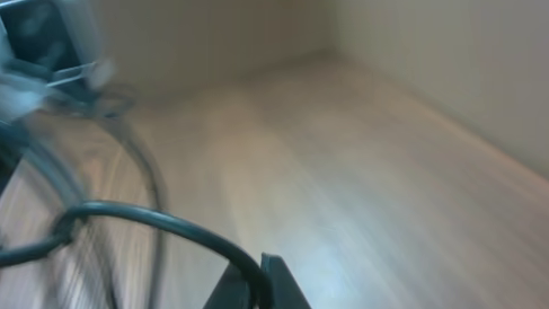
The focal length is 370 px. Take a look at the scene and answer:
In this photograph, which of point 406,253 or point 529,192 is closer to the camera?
point 406,253

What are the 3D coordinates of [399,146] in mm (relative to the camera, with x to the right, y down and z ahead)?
(190, -13, 563)

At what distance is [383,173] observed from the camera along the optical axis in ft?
1.710

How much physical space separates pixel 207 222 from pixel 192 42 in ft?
1.679

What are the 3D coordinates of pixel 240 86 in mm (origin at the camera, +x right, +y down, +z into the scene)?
(-82, -165, 878)

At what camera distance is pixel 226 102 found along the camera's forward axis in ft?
2.707

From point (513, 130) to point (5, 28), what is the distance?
0.558 m

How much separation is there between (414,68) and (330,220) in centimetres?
34.6

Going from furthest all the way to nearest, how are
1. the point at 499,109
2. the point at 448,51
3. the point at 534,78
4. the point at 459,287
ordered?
the point at 448,51 > the point at 499,109 > the point at 534,78 > the point at 459,287

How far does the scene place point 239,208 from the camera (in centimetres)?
52.7

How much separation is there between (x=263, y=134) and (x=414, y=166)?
0.272m

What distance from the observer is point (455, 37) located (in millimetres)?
533

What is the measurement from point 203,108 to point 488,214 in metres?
0.588

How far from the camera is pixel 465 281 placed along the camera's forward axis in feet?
1.217

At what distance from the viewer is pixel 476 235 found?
0.409 meters

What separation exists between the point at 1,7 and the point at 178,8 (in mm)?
695

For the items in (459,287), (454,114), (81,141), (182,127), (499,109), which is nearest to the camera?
(459,287)

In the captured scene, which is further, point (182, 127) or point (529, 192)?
point (182, 127)

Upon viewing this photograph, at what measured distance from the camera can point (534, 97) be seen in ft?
1.466

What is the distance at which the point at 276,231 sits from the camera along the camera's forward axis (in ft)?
1.562

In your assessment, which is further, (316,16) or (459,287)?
(316,16)

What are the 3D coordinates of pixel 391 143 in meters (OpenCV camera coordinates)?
(0.181, -0.017, 0.572)

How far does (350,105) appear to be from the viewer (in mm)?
692
